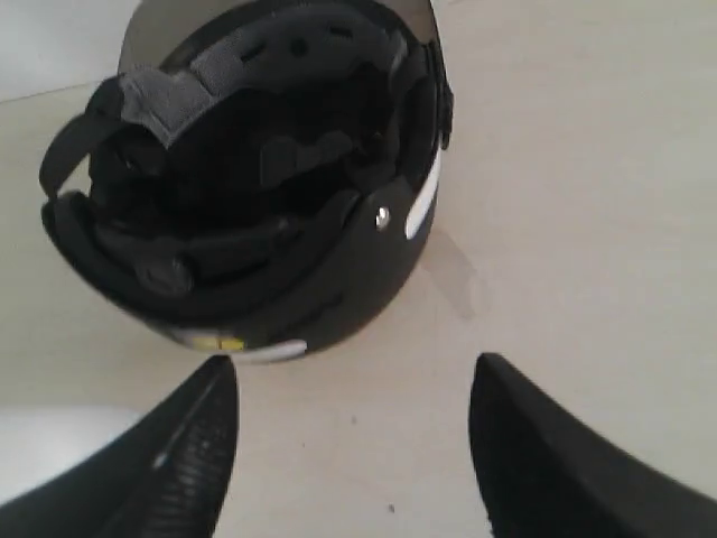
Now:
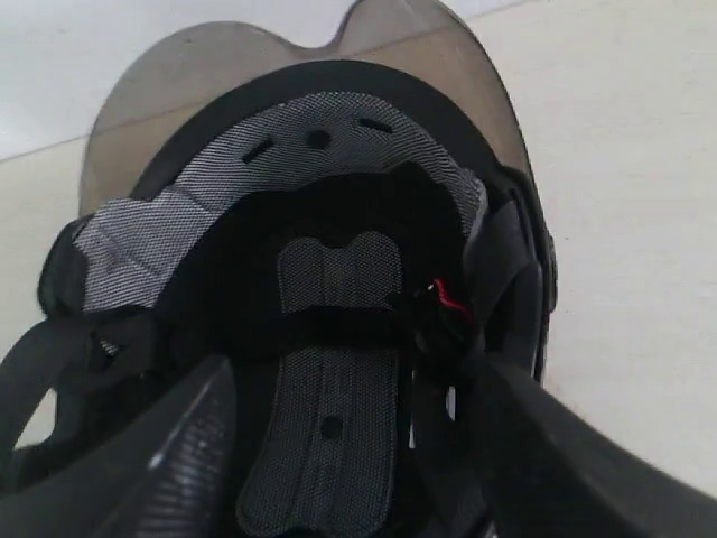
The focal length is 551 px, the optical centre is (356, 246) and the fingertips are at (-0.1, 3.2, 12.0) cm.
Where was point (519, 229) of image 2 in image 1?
[424, 61]
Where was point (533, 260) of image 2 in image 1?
[431, 76]
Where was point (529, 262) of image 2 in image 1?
[427, 76]
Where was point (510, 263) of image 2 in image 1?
[414, 75]
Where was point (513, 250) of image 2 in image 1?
[418, 69]
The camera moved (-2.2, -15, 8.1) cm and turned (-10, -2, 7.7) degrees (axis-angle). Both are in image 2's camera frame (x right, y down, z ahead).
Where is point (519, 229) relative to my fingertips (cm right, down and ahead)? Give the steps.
In image 1: (424, 61)
Lens distortion: small
With the camera's turn undone = (424, 61) rotated by (10, 2, -7.7) degrees = (415, -65)
Disparity in y = -65 - 229 = -294 px
Pixels from centre = -65 - 246 = -311 px
Depth = (focal length × move down - pixels from centre × move ahead) / disparity = (551 × (-15) - (-311) × 8.1) / (-294) = (-8265 - (-2519.1)) / (-294) = -5745.9 / (-294) = 19.5 cm
Right of the camera = (x - centre x) × depth / focal length = (519 - 356) × 19.5 / 551 = 5.8 cm
Down from the camera = (y - centre y) × depth / focal length = (229 - 246) × 19.5 / 551 = -0.6 cm
From the fingertips = (right, down, depth) - fingertips = (5.8, -0.6, 19.5) - (-0.1, 3.2, 12.0) = (5.9, -3.8, 7.5) cm
Would closing now pinch that exact spot? no
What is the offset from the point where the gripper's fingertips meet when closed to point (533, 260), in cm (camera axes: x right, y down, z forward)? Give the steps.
In image 1: (431, 76)
Lens distortion: small
With the camera's turn undone = (431, 76) rotated by (10, 2, -7.7) degrees = (425, -48)
Disparity in y = -48 - 260 = -308 px
Pixels from centre = -48 - 246 = -294 px
Depth = (focal length × move down - pixels from centre × move ahead) / disparity = (551 × (-15) - (-294) × 8.1) / (-308) = (-8265 - (-2381.4)) / (-308) = -5883.6 / (-308) = 19.1 cm
Right of the camera = (x - centre x) × depth / focal length = (533 - 356) × 19.1 / 551 = 6.1 cm
Down from the camera = (y - centre y) × depth / focal length = (260 - 246) × 19.1 / 551 = 0.5 cm
From the fingertips = (right, down, depth) - fingertips = (6.1, 0.5, 19.1) - (-0.1, 3.2, 12.0) = (6.2, -2.7, 7.1) cm
Would closing now pinch that exact spot? no
